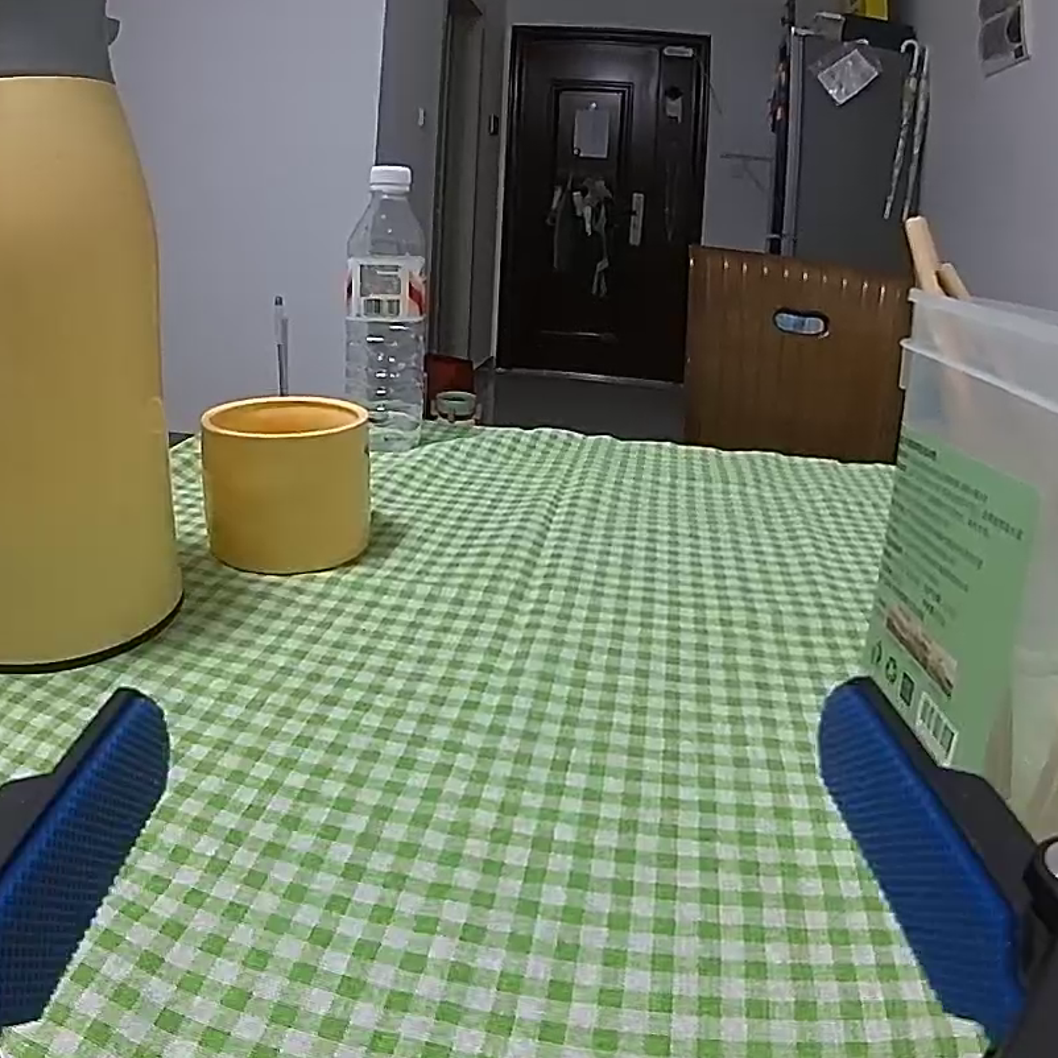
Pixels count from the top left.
**Question:** To centre the yellow cup in a zoomed-in view, which direction should the view window pan, right or left?
**Answer:** left

**Question:** If paint floods the photo upward from the bottom, does the yellow thermos jug stay clear of it longer than the yellow cup?
**Answer:** yes

**Question:** Which of the yellow cup or the yellow thermos jug leaves more empty space between itself and the bottom of the image?
**Answer:** the yellow thermos jug

**Question:** Which direction, right or left, would a camera pan that heads toward the yellow cup?
**Answer:** left

